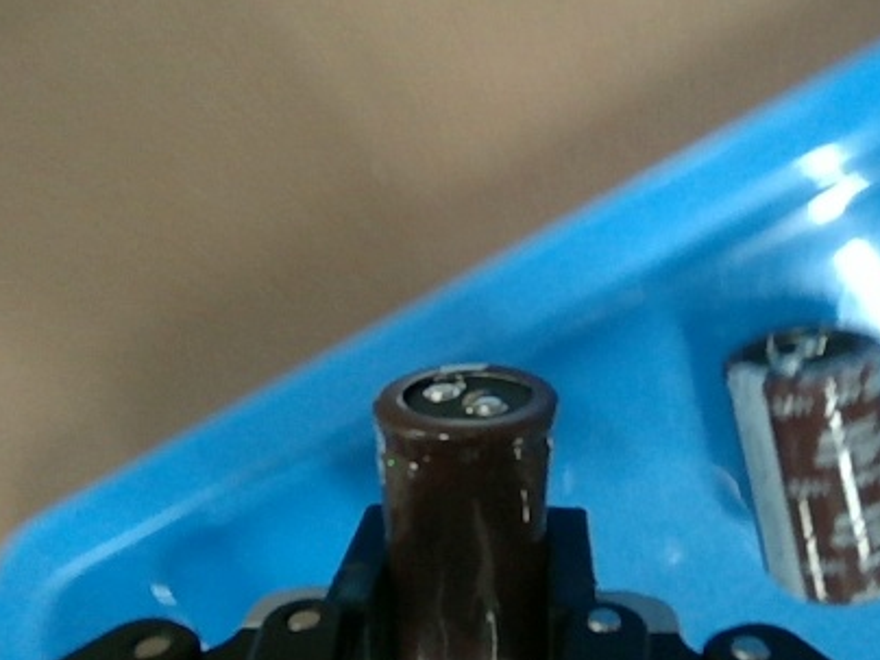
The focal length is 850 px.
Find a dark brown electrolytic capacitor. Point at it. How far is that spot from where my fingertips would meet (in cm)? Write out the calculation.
Where the fingertips would meet: at (474, 585), depth ≈ 16.4 cm
Dark brown electrolytic capacitor: at (465, 430), depth ≈ 12.5 cm
Ahead = object depth - fingertip depth = 12.5 - 16.4 = -3.9 cm
Right of the fingertips ≈ 0.1 cm
Down from the fingertips ≈ -3.8 cm
Total distance = √(ahead² + right² + down²) = √((-3.9)² + 0.1² + (-3.8)²) = 5.4 cm
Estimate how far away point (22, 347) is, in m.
0.193
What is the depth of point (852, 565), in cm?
15.4
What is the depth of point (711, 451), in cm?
18.2
